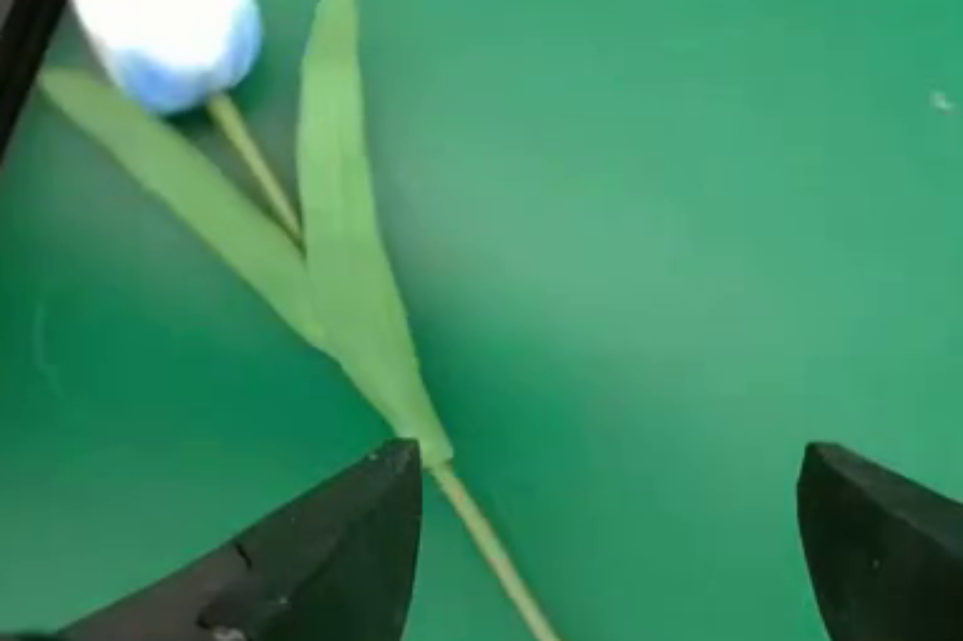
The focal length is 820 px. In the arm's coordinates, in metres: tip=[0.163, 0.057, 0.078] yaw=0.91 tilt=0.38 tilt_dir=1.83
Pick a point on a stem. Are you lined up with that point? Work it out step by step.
Stem: at (471, 516)
Going straight down, the gripper lands at: (450, 385)
Error right in the picture ≈ 0.005 m
Error up in the picture ≈ -0.036 m
Picture right, in the arm's axes = (cos(yaw), sin(yaw)) = (cos(0.91), sin(0.91)) = (0.614, 0.790)
Picture up, in the arm's axes = (-sin(yaw), cos(yaw)) = (-0.790, 0.614)
Move = error right · picture right + error up · picture up = 0.005 · (0.614, 0.790) + (-0.036) · (-0.790, 0.614) = (0.032, -0.018) m
Target = tip + move = (0.163, 0.057) + (0.032, -0.018) = (0.195, 0.039) m
Length of the move = √(0.032² + (-0.018)²) = 0.037 m
Lined up (within 0.02 m)? 0.037 ≥ 0.02, so no
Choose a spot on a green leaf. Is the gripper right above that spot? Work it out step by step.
Green leaf: at (169, 167)
Going straight down, the gripper lands at: (450, 385)
Error right in the picture ≈ -0.071 m
Error up in the picture ≈ 0.057 m
Picture right, in the arm's axes = (cos(yaw), sin(yaw)) = (cos(0.91), sin(0.91)) = (0.614, 0.790)
Picture up, in the arm's axes = (-sin(yaw), cos(yaw)) = (-0.790, 0.614)
Move = error right · picture right + error up · picture up = -0.071 · (0.614, 0.790) + 0.057 · (-0.790, 0.614) = (-0.089, -0.021) m
Target = tip + move = (0.163, 0.057) + (-0.089, -0.021) = (0.074, 0.036) m
Length of the move = √((-0.089)² + (-0.021)²) = 0.091 m
Lined up (within 0.02 m)? 0.091 ≥ 0.02, so no
